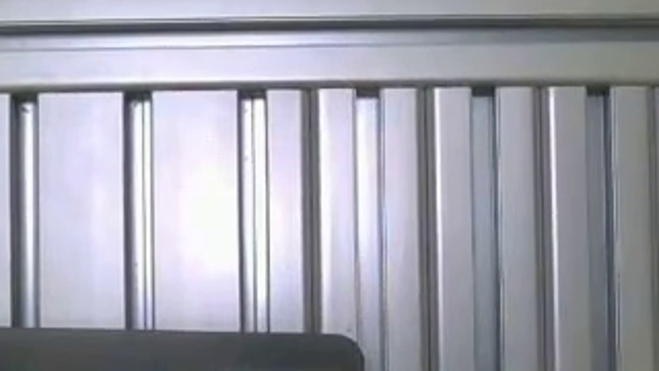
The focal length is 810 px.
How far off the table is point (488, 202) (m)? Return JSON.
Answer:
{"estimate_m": 0.000}
